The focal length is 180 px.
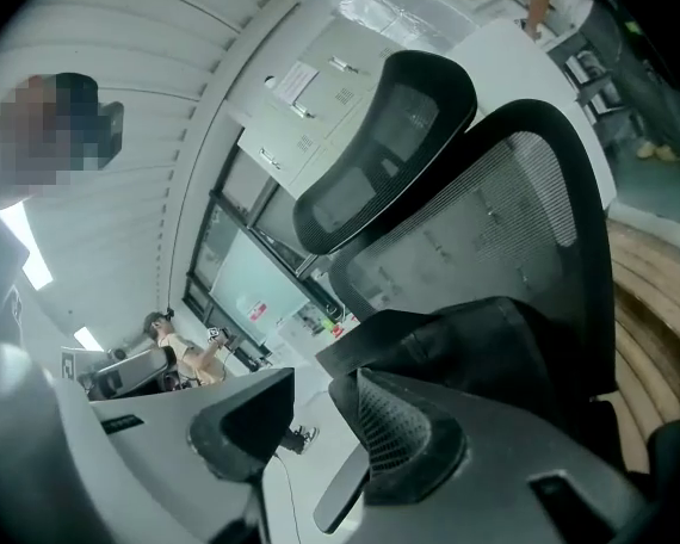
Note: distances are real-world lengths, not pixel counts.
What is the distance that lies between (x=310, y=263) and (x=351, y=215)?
1.623 meters

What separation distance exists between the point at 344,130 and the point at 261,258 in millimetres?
1726

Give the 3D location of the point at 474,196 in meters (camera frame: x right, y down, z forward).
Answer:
(0.197, -0.112, 0.225)

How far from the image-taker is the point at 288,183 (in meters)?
0.870

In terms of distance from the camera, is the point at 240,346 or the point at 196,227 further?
the point at 240,346

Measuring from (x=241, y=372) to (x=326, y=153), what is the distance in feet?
13.085

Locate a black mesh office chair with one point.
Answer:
(525, 192)

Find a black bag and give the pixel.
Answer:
(484, 342)

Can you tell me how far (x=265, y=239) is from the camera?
1914 millimetres

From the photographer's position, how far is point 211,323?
10.061 ft

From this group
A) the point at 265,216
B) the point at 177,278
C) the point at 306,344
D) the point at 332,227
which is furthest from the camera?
the point at 177,278

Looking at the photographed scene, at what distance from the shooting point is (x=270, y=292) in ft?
7.353

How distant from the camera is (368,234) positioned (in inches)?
14.81

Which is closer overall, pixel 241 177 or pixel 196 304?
pixel 241 177

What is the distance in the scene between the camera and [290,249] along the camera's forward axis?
1966 millimetres

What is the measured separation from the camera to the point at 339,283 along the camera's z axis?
45.6cm

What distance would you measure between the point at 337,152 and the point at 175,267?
3071mm

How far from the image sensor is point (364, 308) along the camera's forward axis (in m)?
0.440

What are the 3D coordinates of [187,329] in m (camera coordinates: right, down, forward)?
(-3.182, 1.196, 2.930)
